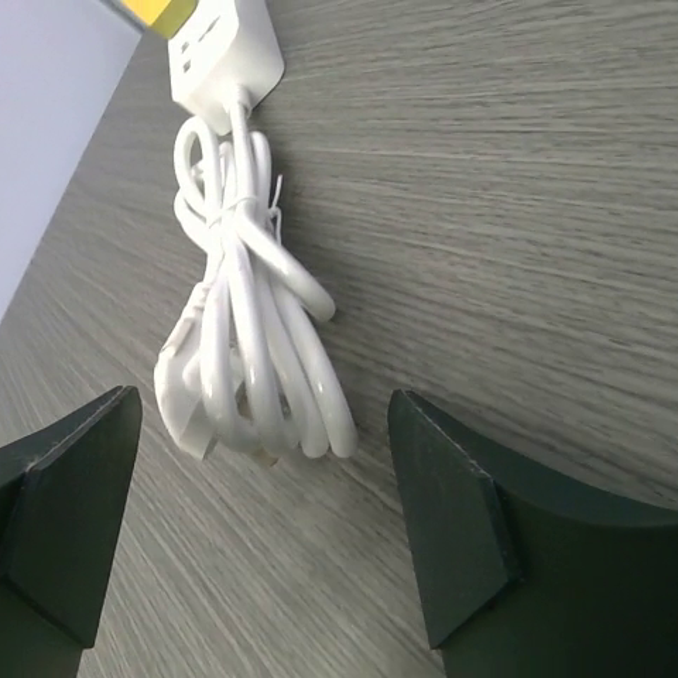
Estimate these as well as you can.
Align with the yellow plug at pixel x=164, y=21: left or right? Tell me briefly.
The lateral correction needed for the yellow plug at pixel x=164, y=21 is to the left.
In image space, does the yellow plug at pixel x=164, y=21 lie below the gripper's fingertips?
No.
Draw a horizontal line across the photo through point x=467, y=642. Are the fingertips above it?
Yes.
